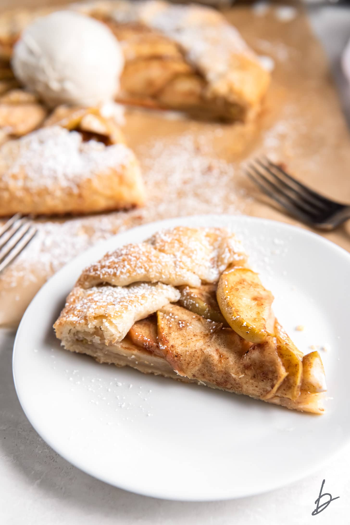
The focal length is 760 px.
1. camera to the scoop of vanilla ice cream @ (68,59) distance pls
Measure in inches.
19
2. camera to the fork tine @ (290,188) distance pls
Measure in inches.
17
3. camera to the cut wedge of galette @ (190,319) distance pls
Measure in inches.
12
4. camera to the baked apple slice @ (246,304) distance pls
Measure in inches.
12
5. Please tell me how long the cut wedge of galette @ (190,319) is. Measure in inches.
4
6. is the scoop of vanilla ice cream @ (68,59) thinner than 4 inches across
yep
